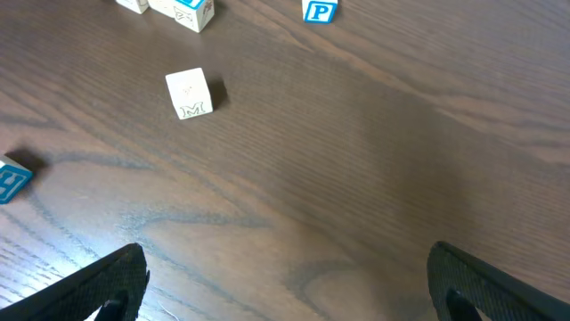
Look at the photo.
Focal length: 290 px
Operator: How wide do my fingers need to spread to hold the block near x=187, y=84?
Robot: 0.030 metres
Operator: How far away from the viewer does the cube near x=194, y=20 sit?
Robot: 0.273 metres
